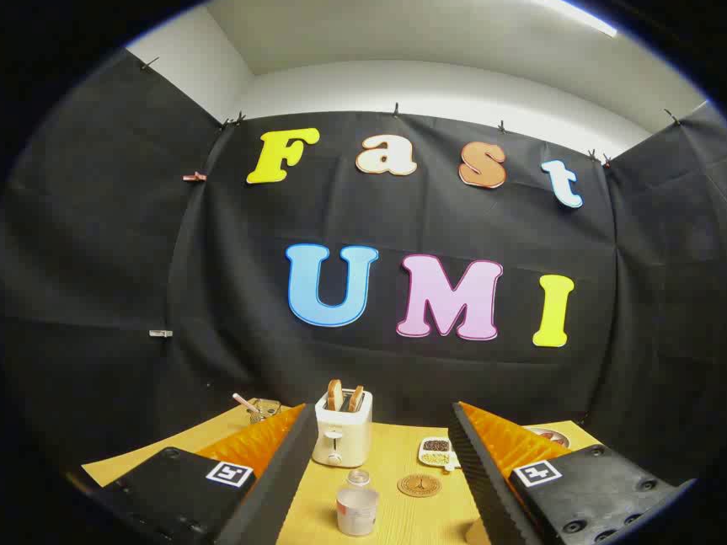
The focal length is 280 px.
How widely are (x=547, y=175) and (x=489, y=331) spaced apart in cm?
81.4

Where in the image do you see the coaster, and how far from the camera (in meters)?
(419, 484), 0.375 meters

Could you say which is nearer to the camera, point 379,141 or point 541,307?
point 541,307

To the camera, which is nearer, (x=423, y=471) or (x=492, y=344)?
(x=423, y=471)

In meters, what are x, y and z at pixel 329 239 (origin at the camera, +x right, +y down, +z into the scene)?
(-0.112, -0.124, 0.899)

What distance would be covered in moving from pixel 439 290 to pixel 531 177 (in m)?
0.69

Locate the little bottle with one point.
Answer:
(358, 504)

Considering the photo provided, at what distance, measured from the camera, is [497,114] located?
3.457 feet

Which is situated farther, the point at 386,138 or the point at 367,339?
the point at 386,138

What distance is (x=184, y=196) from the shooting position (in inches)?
37.42

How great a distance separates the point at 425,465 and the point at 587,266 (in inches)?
39.21

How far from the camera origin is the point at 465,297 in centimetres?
82.7

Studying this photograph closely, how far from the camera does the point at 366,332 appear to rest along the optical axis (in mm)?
828

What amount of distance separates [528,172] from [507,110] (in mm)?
536

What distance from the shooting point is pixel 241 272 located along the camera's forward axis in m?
0.89

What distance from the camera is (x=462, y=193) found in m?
0.91

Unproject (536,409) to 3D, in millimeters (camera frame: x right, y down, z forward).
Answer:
(623, 568, 742)

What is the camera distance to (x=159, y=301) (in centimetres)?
83.0

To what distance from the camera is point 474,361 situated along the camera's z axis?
788mm
